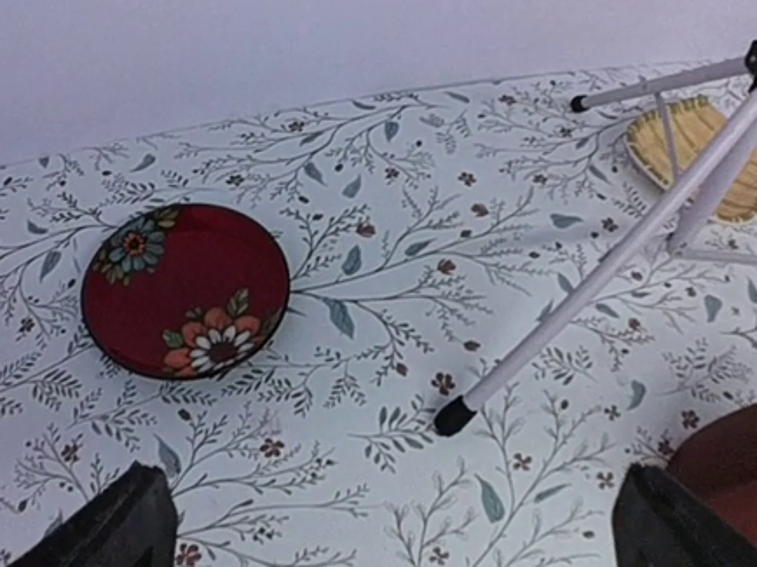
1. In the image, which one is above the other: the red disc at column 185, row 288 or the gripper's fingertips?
The red disc at column 185, row 288.
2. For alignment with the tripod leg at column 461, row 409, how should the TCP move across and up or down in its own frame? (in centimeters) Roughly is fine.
4 centimeters to the right and 19 centimeters down.
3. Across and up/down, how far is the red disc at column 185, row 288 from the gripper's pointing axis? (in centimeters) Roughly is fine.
16 centimeters to the left and 16 centimeters down.
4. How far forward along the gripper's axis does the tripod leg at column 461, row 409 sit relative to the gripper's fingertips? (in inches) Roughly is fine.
8 inches.
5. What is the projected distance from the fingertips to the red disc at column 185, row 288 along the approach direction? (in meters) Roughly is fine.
0.30 meters.
